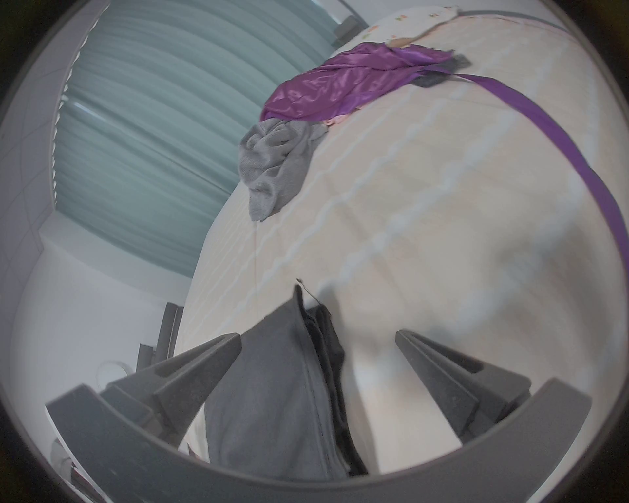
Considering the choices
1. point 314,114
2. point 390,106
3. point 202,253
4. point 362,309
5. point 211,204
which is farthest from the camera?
point 211,204

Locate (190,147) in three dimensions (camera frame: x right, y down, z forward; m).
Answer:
(-1.051, -0.888, 1.101)

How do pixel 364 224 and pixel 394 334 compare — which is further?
pixel 364 224

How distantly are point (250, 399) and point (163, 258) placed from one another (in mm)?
2635

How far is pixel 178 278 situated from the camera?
2.072 m

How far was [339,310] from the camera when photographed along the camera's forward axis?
0.124 metres

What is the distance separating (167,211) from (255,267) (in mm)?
1954

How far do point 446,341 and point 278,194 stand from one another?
0.852 ft

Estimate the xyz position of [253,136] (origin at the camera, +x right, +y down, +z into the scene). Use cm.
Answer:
(-11.2, -21.2, 26.6)

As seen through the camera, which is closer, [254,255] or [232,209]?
[254,255]

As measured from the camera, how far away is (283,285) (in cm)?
18.9

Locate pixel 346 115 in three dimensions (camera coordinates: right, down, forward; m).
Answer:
(0.061, -0.258, 0.267)

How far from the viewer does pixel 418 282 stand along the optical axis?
9.1 centimetres

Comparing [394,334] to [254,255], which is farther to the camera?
[254,255]

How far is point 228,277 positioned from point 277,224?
0.642 feet

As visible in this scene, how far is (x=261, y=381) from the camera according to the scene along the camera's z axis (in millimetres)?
129

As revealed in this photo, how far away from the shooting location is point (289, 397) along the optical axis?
10.3cm

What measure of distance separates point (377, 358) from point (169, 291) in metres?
2.770

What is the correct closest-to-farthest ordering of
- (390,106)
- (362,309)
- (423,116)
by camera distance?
(362,309)
(423,116)
(390,106)

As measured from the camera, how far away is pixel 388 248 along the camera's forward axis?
11.5 cm

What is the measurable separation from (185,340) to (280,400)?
0.686 metres

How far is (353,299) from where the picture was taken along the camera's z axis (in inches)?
4.70

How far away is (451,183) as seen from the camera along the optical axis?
94 millimetres
